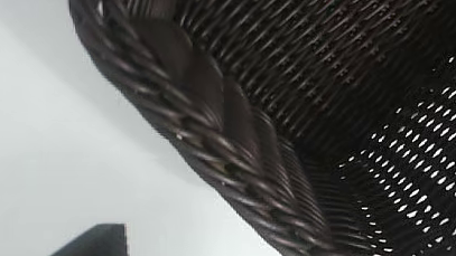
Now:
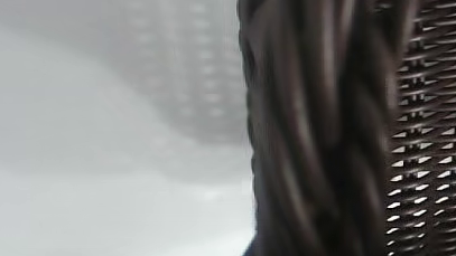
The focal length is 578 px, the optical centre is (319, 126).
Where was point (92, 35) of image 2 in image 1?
out of view
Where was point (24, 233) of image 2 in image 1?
[46, 123]
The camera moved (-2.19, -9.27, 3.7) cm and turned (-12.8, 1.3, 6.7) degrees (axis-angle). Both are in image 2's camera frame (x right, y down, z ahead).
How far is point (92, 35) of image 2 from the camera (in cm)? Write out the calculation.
In image 1: out of view, so can't triangulate
Estimated depth ≈ 23.3 cm
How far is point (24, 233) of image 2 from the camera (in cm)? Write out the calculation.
In image 1: (46, 123)
Lens distortion: small
Without the rotation = (46, 123) rotated by (12.8, -1.3, -6.7) degrees = (18, 25)
Disparity in y = 25 − 233 = -208 px
Pixels from centre = 25 − 126 = -101 px
Depth = (focal length × move down − pixels from centre × move ahead) ÷ disparity = (578 × (-9.27) − (-101) × 3.7) ÷ (-208) = (-5358.06 − (-373.7)) ÷ (-208) = -4984.36 ÷ (-208) = 24.0 cm
